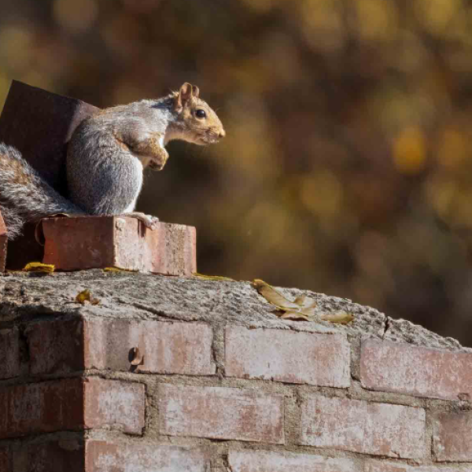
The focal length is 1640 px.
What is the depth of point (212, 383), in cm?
170.8
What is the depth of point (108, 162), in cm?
239.1
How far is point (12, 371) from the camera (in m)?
1.712
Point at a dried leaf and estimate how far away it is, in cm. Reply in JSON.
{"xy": [274, 296], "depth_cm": 189.6}
